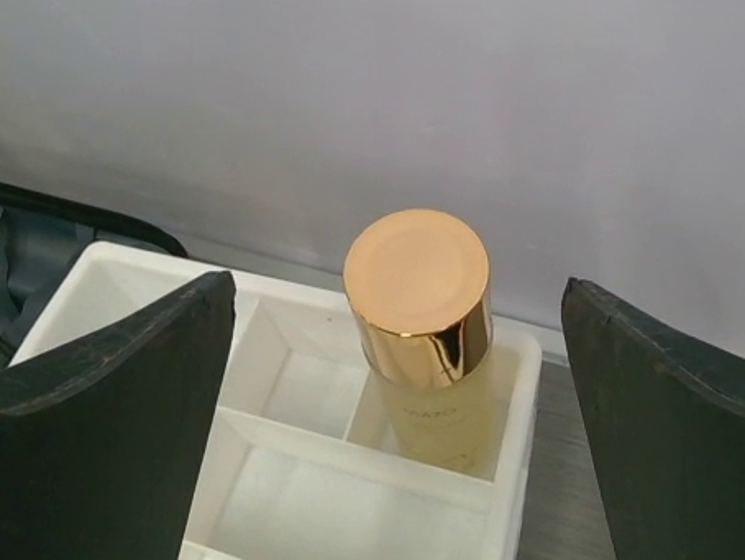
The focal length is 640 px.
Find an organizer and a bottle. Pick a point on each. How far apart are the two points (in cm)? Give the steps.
Organizer: at (307, 488), depth: about 28.7 cm
Bottle: at (415, 276), depth: about 17.7 cm
Difference in the image plane: about 12.0 cm
Depth difference = 28.7 - 17.7 = 11.0 cm
Total distance = sqrt(difference in the image plane^2 + depth difference^2) = sqrt(12.0^2 + 11.0^2) = 16.3 cm
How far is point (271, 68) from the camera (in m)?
0.419
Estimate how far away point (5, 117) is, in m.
0.600
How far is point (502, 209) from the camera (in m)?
0.450
